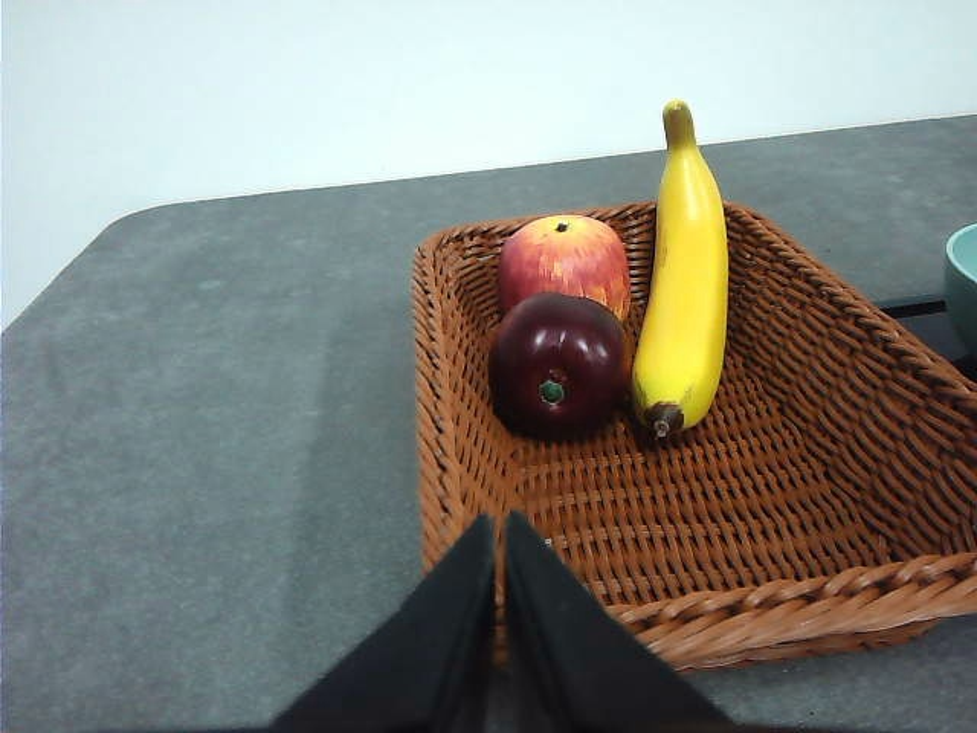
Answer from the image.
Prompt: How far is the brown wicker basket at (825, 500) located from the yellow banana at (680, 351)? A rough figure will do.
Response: 81 millimetres

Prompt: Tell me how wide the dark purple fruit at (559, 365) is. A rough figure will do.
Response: 60 millimetres

